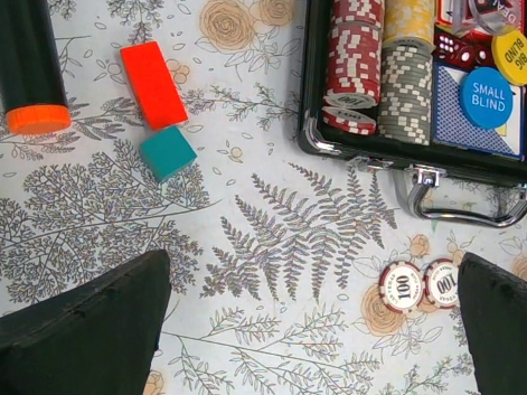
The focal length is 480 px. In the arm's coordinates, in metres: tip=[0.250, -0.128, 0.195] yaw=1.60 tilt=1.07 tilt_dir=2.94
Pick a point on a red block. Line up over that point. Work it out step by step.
Red block: pixel (144, 64)
Going straight down, the gripper lands at: (204, 268)
Offset right in the image: about -0.045 m
Offset up in the image: about 0.127 m
Image right, in the arm's axes = (cos(yaw), sin(yaw)) = (cos(1.60), sin(1.60)) = (-0.029, 1.000)
Image up, in the arm's axes = (-sin(yaw), cos(yaw)) = (-1.000, -0.029)
Move = offset right * image right + offset up * image up = -0.045 * (-0.029, 1.000) + 0.127 * (-1.000, -0.029) = (-0.126, -0.049) m
Target = tip + move = (0.250, -0.128) + (-0.126, -0.049) = (0.124, -0.177) m
Length of the move = sqrt((-0.126)^2 + (-0.049)^2) = 0.135 m
Lined up before moving (within 0.02 m)? 0.135 >= 0.02, so no
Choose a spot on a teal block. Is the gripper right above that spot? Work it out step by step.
Teal block: pixel (167, 153)
Going straight down, the gripper lands at: (204, 268)
Offset right in the image: about -0.029 m
Offset up in the image: about 0.069 m
Image right, in the arm's axes = (cos(yaw), sin(yaw)) = (cos(1.60), sin(1.60)) = (-0.029, 1.000)
Image up, in the arm's axes = (-sin(yaw), cos(yaw)) = (-1.000, -0.029)
Move = offset right * image right + offset up * image up = -0.029 * (-0.029, 1.000) + 0.069 * (-1.000, -0.029) = (-0.068, -0.031) m
Target = tip + move = (0.250, -0.128) + (-0.068, -0.031) = (0.182, -0.159) m
Length of the move = sqrt((-0.068)^2 + (-0.031)^2) = 0.075 m
Lined up (within 0.02 m)? 0.075 >= 0.02, so no
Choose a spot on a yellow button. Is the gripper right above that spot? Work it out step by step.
Yellow button: pixel (514, 55)
Going straight down, the gripper lands at: (204, 268)
Offset right in the image: about 0.237 m
Offset up in the image: about 0.174 m
Image right, in the arm's axes = (cos(yaw), sin(yaw)) = (cos(1.60), sin(1.60)) = (-0.029, 1.000)
Image up, in the arm's axes = (-sin(yaw), cos(yaw)) = (-1.000, -0.029)
Move = offset right * image right + offset up * image up = 0.237 * (-0.029, 1.000) + 0.174 * (-1.000, -0.029) = (-0.181, 0.232) m
Target = tip + move = (0.250, -0.128) + (-0.181, 0.232) = (0.069, 0.104) m
Length of the move = sqrt((-0.181)^2 + 0.232^2) = 0.294 m
Lined up (within 0.02 m)? 0.294 >= 0.02, so no
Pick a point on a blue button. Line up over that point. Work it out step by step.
Blue button: pixel (487, 90)
Going straight down, the gripper lands at: (204, 268)
Offset right in the image: about 0.211 m
Offset up in the image: about 0.142 m
Image right, in the arm's axes = (cos(yaw), sin(yaw)) = (cos(1.60), sin(1.60)) = (-0.029, 1.000)
Image up, in the arm's axes = (-sin(yaw), cos(yaw)) = (-1.000, -0.029)
Move = offset right * image right + offset up * image up = 0.211 * (-0.029, 1.000) + 0.142 * (-1.000, -0.029) = (-0.148, 0.207) m
Target = tip + move = (0.250, -0.128) + (-0.148, 0.207) = (0.102, 0.079) m
Length of the move = sqrt((-0.148)^2 + 0.207^2) = 0.254 m
Lined up before moving (within 0.02 m)? 0.254 >= 0.02, so no
